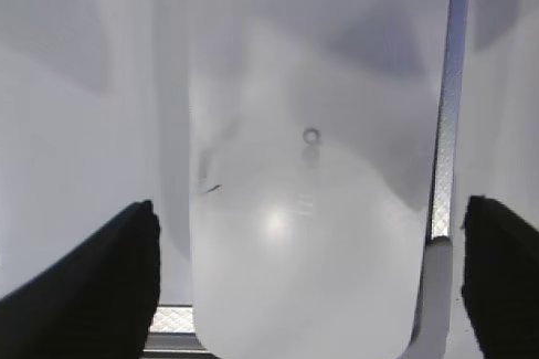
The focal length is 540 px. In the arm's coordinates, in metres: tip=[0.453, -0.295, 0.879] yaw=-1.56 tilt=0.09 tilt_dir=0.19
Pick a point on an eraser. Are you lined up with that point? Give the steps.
Eraser: at (318, 119)
Where the gripper would land: (309, 201)
Gap right in the image ≈ 0.002 m
Gap up in the image ≈ 0.022 m
Image right, in the arm's axes = (cos(yaw), sin(yaw)) = (cos(-1.56), sin(-1.56)) = (0.011, -1.000)
Image up, in the arm's axes = (-sin(yaw), cos(yaw)) = (1.000, 0.011)
Move = gap right × image right + gap up × image up = 0.002 × (0.011, -1.000) + 0.022 × (1.000, 0.011) = (0.022, -0.002) m
Goal = tip + move = (0.453, -0.295) + (0.022, -0.002) = (0.475, -0.297) m
Length of the move = √(0.022² + (-0.002)²) = 0.022 m
Lined up (within 0.02 m)? 0.022 ≥ 0.02, so no
